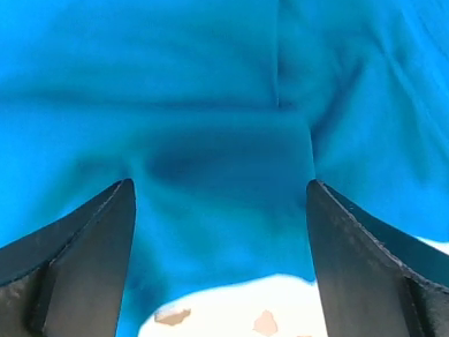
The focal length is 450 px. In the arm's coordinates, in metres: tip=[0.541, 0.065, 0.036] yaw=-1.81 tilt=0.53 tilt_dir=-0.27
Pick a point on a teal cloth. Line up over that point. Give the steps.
Teal cloth: at (71, 23)
Spot straight below the gripper: (219, 182)
Error right in the image: about -0.044 m
Error up in the image: about 0.054 m
Image right, in the arm's axes = (cos(yaw), sin(yaw)) = (cos(-1.81), sin(-1.81)) = (-0.237, -0.972)
Image up, in the arm's axes = (-sin(yaw), cos(yaw)) = (0.972, -0.237)
Move = error right * image right + error up * image up = -0.044 * (-0.237, -0.972) + 0.054 * (0.972, -0.237) = (0.063, 0.030) m
Goal = tip + move = (0.541, 0.065) + (0.063, 0.030) = (0.604, 0.095) m
Length of the move = sqrt(0.063^2 + 0.030^2) = 0.070 m
Lined up already (within 0.02 m)? 0.070 >= 0.02, so no
